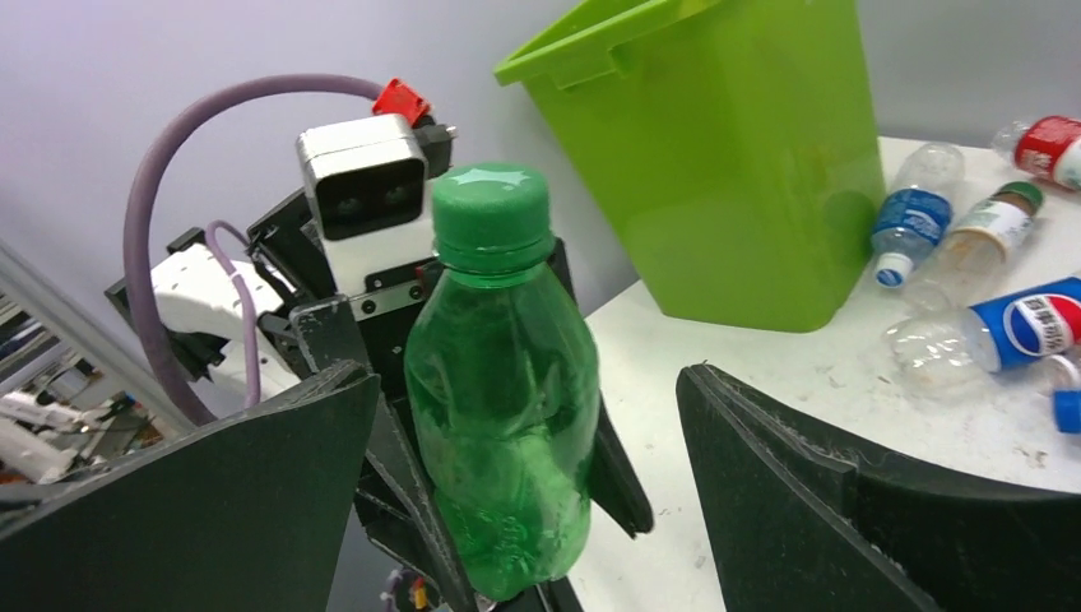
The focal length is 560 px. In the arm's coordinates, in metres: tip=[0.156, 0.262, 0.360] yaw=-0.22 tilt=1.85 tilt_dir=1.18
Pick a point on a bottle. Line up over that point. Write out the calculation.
Bottle: pixel (501, 351)
Where the gripper would land: (534, 384)
Gap right in the picture ≈ -0.004 m
Gap up in the picture ≈ 0.004 m
Picture right, in the arm's axes = (cos(yaw), sin(yaw)) = (cos(-0.22), sin(-0.22)) = (0.976, -0.218)
Picture up, in the arm's axes = (-sin(yaw), cos(yaw)) = (0.218, 0.976)
Move = gap right × picture right + gap up × picture up = -0.004 × (0.976, -0.218) + 0.004 × (0.218, 0.976) = (-0.003, 0.005) m
Target = tip + move = (0.156, 0.262) + (-0.003, 0.005) = (0.153, 0.267) m
Length of the move = √((-0.003)² + 0.005²) = 0.006 m
Lined up to begin with (within 0.02 m)? 0.006 < 0.02, so yes
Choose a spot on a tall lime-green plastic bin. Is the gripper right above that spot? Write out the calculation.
Tall lime-green plastic bin: pixel (700, 94)
Where the gripper would land: (534, 384)
Gap right in the picture ≈ 0.126 m
Gap up in the picture ≈ 0.363 m
Picture right, in the arm's axes = (cos(yaw), sin(yaw)) = (cos(-0.22), sin(-0.22)) = (0.976, -0.218)
Picture up, in the arm's axes = (-sin(yaw), cos(yaw)) = (0.218, 0.976)
Move = gap right × picture right + gap up × picture up = 0.126 × (0.976, -0.218) + 0.363 × (0.218, 0.976) = (0.202, 0.327) m
Target = tip + move = (0.156, 0.262) + (0.202, 0.327) = (0.358, 0.589) m
Length of the move = √(0.202² + 0.327²) = 0.384 m
Lined up (within 0.02 m)? 0.384 ≥ 0.02, so no
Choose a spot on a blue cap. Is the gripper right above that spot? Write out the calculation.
Blue cap: pixel (1067, 398)
Where the gripper would land: (534, 384)
Gap right in the picture ≈ 0.245 m
Gap up in the picture ≈ 0.170 m, after correcting for the viewing angle (in raw pixels, the point is below the landing spot)
Picture right, in the arm's axes = (cos(yaw), sin(yaw)) = (cos(-0.22), sin(-0.22)) = (0.976, -0.218)
Picture up, in the arm's axes = (-sin(yaw), cos(yaw)) = (0.218, 0.976)
Move = gap right × picture right + gap up × picture up = 0.245 × (0.976, -0.218) + 0.170 × (0.218, 0.976) = (0.276, 0.113) m
Target = tip + move = (0.156, 0.262) + (0.276, 0.113) = (0.432, 0.375) m
Length of the move = √(0.276² + 0.113²) = 0.298 m
Lined up (within 0.02 m)? 0.298 ≥ 0.02, so no
